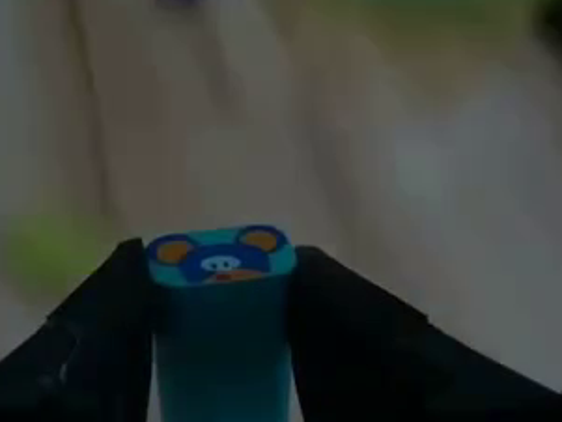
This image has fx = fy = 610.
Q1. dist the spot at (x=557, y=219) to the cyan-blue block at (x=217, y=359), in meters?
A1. 0.330

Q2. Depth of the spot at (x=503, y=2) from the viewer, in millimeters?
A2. 482

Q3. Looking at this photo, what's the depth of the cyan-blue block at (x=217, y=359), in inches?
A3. 3.8

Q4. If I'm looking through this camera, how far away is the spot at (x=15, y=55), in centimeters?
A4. 29.8

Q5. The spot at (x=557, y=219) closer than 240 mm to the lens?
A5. No.

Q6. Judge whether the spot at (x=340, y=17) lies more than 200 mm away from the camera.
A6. Yes.

